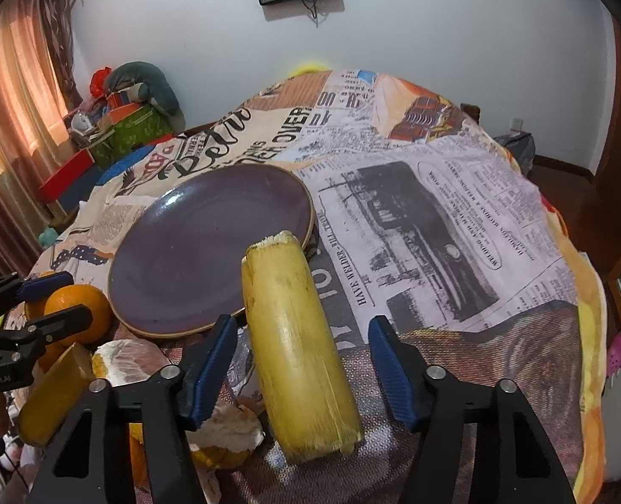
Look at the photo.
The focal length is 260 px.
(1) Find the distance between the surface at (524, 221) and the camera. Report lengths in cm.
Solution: Roughly 19.0 cm from the viewpoint.
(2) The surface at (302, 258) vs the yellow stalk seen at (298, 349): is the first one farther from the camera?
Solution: Yep
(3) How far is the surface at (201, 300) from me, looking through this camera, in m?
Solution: Depth: 0.166 m.
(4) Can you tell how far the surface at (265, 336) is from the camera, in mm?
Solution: The surface at (265, 336) sits about 107 mm away.
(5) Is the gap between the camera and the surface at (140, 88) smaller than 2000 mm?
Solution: Yep
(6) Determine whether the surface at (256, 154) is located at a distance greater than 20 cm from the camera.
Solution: Yep
